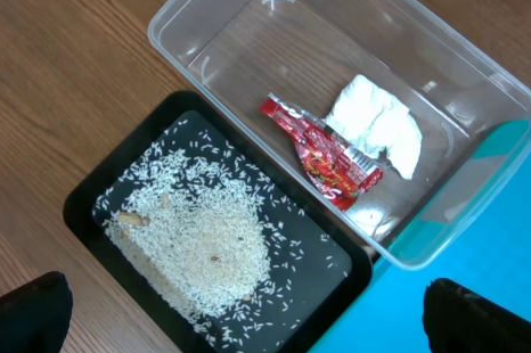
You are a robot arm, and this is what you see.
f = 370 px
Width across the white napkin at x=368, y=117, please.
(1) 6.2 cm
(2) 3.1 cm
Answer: 1
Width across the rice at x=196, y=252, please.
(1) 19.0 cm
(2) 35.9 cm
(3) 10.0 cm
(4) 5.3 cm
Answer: 1
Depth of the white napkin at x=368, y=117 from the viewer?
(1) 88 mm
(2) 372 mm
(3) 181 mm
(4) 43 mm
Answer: 2
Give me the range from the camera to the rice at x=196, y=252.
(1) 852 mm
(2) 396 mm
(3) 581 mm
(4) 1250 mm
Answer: 2
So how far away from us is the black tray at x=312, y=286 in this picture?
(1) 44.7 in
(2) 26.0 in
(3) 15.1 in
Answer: 3
